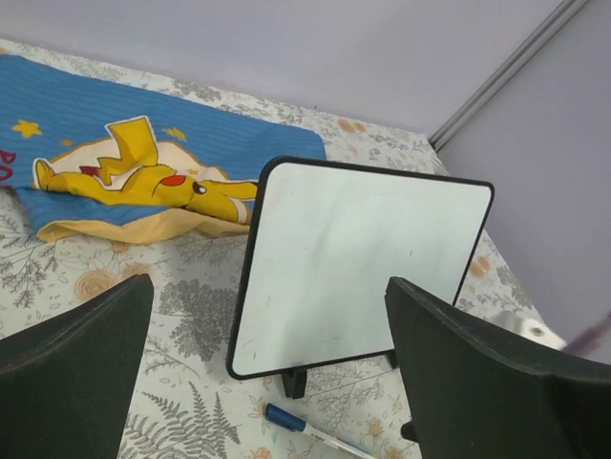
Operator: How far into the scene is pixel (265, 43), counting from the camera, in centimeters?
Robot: Somewhere near 64.6 cm.
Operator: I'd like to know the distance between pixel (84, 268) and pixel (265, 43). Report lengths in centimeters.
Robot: 44.9 cm or so.
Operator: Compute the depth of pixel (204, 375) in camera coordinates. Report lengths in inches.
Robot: Looks like 15.0 in.
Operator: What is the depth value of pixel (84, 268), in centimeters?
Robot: Roughly 38.2 cm.
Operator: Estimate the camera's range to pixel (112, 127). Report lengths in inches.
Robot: The camera is 19.3 in from pixel (112, 127).
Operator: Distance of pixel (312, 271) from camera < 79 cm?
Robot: Yep.
